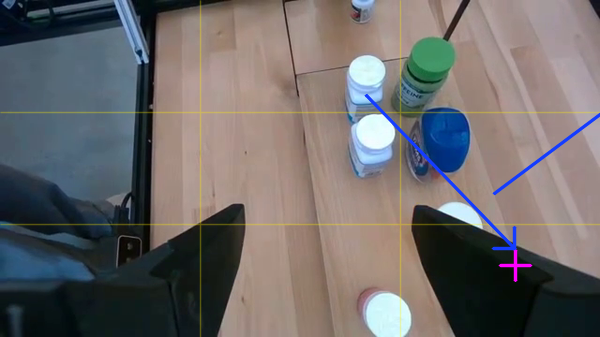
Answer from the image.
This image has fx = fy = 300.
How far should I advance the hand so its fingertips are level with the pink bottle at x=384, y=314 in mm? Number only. 103
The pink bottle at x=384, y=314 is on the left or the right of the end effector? right
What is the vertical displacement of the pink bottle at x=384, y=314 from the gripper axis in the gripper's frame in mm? 154 down
